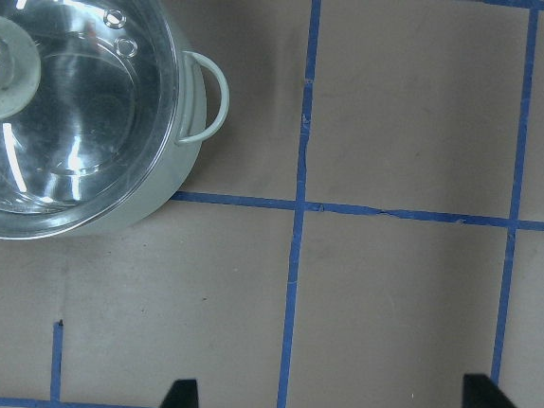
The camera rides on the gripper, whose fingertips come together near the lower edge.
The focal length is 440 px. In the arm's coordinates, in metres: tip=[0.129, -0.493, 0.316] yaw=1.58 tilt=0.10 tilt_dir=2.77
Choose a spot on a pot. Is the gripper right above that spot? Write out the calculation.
Pot: at (179, 161)
Spot straight below the gripper: (296, 280)
Offset right in the picture ≈ -0.104 m
Offset up in the picture ≈ 0.118 m
Picture right, in the arm's axes = (cos(yaw), sin(yaw)) = (cos(1.58), sin(1.58)) = (-0.009, 1.000)
Picture up, in the arm's axes = (-sin(yaw), cos(yaw)) = (-1.000, -0.009)
Move = offset right × picture right + offset up × picture up = -0.104 × (-0.009, 1.000) + 0.118 × (-1.000, -0.009) = (-0.117, -0.105) m
New position = tip + move = (0.129, -0.493) + (-0.117, -0.105) = (0.012, -0.598) m
Length of the move = √((-0.117)² + (-0.105)²) = 0.157 m
Lined up (within 0.02 m)? 0.157 ≥ 0.02, so no
